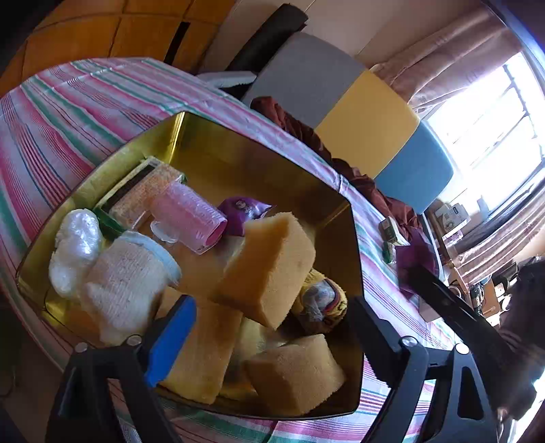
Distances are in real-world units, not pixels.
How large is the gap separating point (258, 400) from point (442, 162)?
1.253 meters

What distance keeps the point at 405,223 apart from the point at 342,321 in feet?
1.944

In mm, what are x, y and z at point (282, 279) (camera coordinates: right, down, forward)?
(8, 28, 140)

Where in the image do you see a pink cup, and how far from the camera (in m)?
[191,218], 0.166 m

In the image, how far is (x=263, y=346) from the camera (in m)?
0.171

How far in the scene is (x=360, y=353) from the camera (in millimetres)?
157

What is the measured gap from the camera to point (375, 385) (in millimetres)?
200

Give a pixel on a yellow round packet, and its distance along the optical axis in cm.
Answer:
(320,300), 17.1 cm

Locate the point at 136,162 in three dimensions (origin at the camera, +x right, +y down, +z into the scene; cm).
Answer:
(-14.7, -8.3, 18.3)

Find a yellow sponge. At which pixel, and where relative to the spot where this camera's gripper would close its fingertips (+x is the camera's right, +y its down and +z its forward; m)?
(268, 269), offset (-0.001, -0.015, 0.001)

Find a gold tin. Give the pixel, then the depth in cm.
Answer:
(354, 238), 24.7 cm

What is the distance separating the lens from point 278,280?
0.136 metres

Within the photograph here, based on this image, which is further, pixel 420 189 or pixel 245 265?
pixel 420 189

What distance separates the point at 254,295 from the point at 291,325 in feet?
0.307

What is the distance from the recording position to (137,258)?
114mm

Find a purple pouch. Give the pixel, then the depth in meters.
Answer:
(242, 211), 0.195 meters

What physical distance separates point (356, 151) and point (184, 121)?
858mm

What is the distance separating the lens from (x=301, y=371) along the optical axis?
0.129 metres

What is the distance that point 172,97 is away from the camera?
12.49 inches

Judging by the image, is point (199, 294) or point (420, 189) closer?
point (199, 294)

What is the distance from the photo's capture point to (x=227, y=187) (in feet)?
0.839
